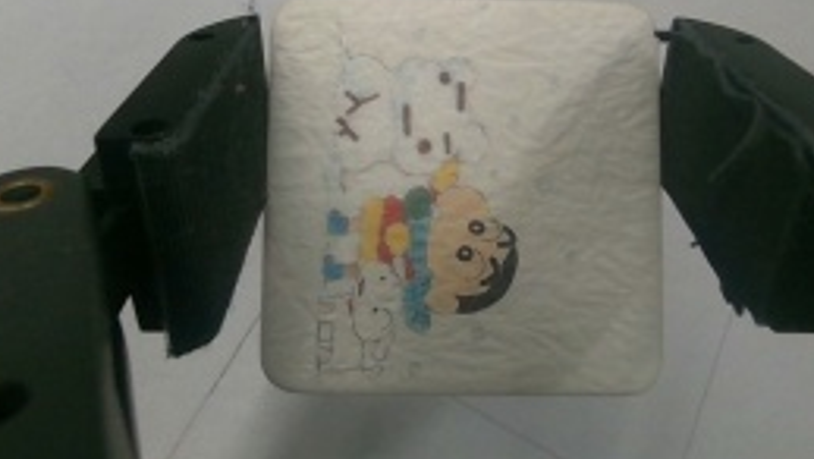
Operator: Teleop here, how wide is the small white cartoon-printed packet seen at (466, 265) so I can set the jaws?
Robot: 52 mm
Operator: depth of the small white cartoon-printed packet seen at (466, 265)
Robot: 89 mm
